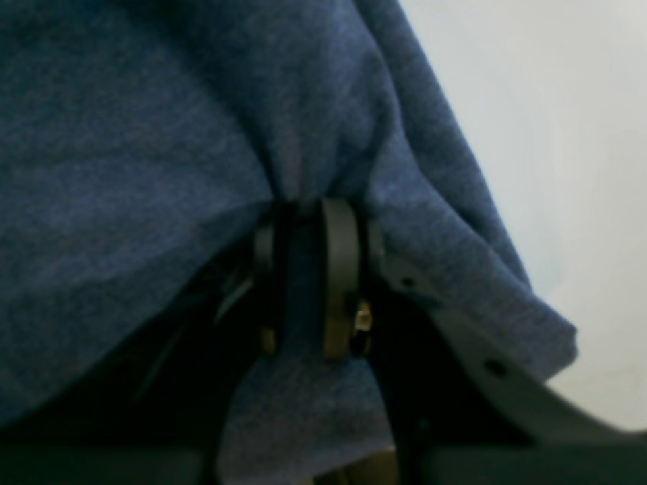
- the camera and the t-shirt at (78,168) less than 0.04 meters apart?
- nope
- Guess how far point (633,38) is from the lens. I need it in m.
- roughly 0.099 meters
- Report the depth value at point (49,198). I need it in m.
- roughly 0.106 meters
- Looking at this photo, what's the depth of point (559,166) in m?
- roughly 0.112 meters
